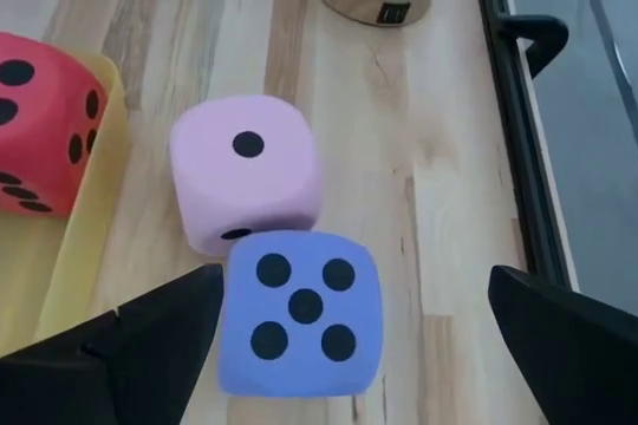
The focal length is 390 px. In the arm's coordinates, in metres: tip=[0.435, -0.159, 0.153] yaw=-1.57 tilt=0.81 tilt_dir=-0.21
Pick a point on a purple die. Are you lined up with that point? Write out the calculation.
Purple die: at (301, 322)
Where the gripper would land if lowered straight down: (307, 321)
Offset right in the picture ≈ -0.003 m
Offset up in the picture ≈ -0.001 m
Picture right, in the arm's axes = (cos(yaw), sin(yaw)) = (cos(-1.57), sin(-1.57)) = (0.001, -1.000)
Picture up, in the arm's axes = (-sin(yaw), cos(yaw)) = (1.000, 0.001)
Move = offset right · picture right + offset up · picture up = -0.003 · (0.001, -1.000) + (-0.001) · (1.000, 0.001) = (-0.001, 0.003) m
Target = tip + move = (0.435, -0.159) + (-0.001, 0.003) = (0.434, -0.156) m
Length of the move = √((-0.001)² + 0.003²) = 0.003 m
Lined up (within 0.02 m)? 0.003 < 0.02, so yes
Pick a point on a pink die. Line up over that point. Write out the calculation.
Pink die: at (246, 170)
Where the gripper would land if lowered straight down: (307, 321)
Offset right in the picture ≈ -0.035 m
Offset up in the picture ≈ 0.077 m
Picture right, in the arm's axes = (cos(yaw), sin(yaw)) = (cos(-1.57), sin(-1.57)) = (0.001, -1.000)
Picture up, in the arm's axes = (-sin(yaw), cos(yaw)) = (1.000, 0.001)
Move = offset right · picture right + offset up · picture up = -0.035 · (0.001, -1.000) + 0.077 · (1.000, 0.001) = (0.077, 0.035) m
Target = tip + move = (0.435, -0.159) + (0.077, 0.035) = (0.512, -0.124) m
Length of the move = √(0.077² + 0.035²) = 0.085 m
Lined up before the move (within 0.02 m)? 0.085 ≥ 0.02, so no
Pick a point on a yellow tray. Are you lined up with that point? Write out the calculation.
Yellow tray: at (20, 260)
Where the gripper would land if lowered straight down: (307, 321)
Offset right in the picture ≈ -0.169 m
Offset up in the picture ≈ 0.042 m
Picture right, in the arm's axes = (cos(yaw), sin(yaw)) = (cos(-1.57), sin(-1.57)) = (0.001, -1.000)
Picture up, in the arm's axes = (-sin(yaw), cos(yaw)) = (1.000, 0.001)
Move = offset right · picture right + offset up · picture up = -0.169 · (0.001, -1.000) + 0.042 · (1.000, 0.001) = (0.042, 0.169) m
Target = tip + move = (0.435, -0.159) + (0.042, 0.169) = (0.477, 0.010) m
Length of the move = √(0.042² + 0.169²) = 0.174 m
Lined up (within 0.02 m)? 0.174 ≥ 0.02, so no
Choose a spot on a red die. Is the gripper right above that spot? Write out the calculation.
Red die: at (23, 95)
Where the gripper would land if lowered straight down: (307, 321)
Offset right in the picture ≈ -0.150 m
Offset up in the picture ≈ 0.105 m
Picture right, in the arm's axes = (cos(yaw), sin(yaw)) = (cos(-1.57), sin(-1.57)) = (0.001, -1.000)
Picture up, in the arm's axes = (-sin(yaw), cos(yaw)) = (1.000, 0.001)
Move = offset right · picture right + offset up · picture up = -0.150 · (0.001, -1.000) + 0.105 · (1.000, 0.001) = (0.105, 0.150) m
Target = tip + move = (0.435, -0.159) + (0.105, 0.150) = (0.540, -0.009) m
Length of the move = √(0.105² + 0.150²) = 0.183 m
Lined up (within 0.02 m)? 0.183 ≥ 0.02, so no
